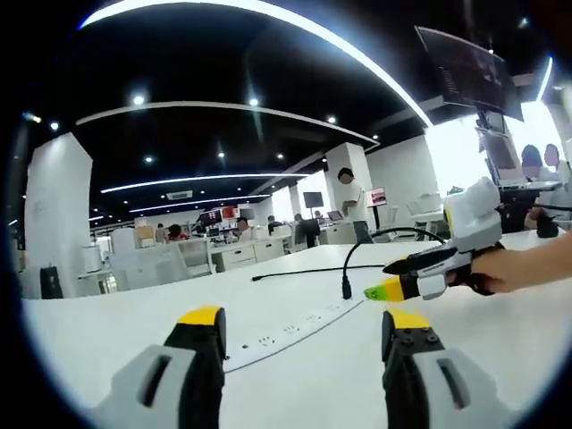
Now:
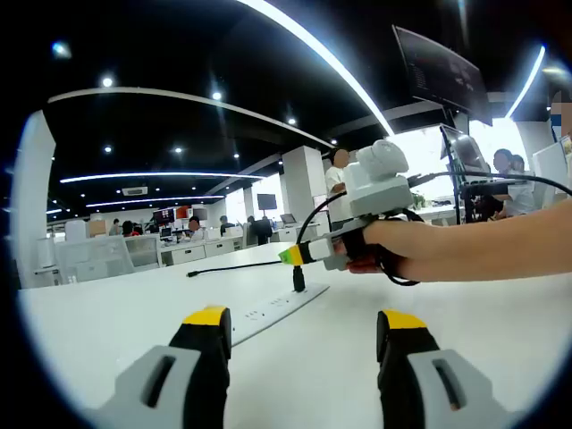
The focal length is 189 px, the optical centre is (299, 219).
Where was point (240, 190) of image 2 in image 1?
[286, 188]
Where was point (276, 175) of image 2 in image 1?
[321, 172]
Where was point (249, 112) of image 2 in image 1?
[288, 114]
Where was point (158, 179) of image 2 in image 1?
[202, 183]
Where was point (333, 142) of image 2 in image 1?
[375, 137]
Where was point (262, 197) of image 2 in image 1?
[308, 195]
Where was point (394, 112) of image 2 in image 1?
[430, 103]
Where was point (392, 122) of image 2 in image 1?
[430, 113]
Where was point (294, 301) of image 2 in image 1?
[343, 307]
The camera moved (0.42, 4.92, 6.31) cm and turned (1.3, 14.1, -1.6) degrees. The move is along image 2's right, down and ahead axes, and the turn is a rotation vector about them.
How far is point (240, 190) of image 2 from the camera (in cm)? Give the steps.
Same point in image 1: (286, 188)
Lens distortion: small
Corrected for the turn = (286, 188) rotated by (-1.3, -14.1, 1.6) degrees = (238, 190)
Parallax in x = 238 - 240 = -2 px, too small to triangulate
Estimated depth ~ 619.7 cm
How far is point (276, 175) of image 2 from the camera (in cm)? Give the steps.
Same point in image 1: (321, 172)
Lens distortion: small
Corrected for the turn = (321, 172) rotated by (-1.3, -14.1, 1.6) degrees = (276, 176)
Parallax in y = 176 - 175 = 1 px, too small to triangulate
Estimated depth ~ 618.9 cm
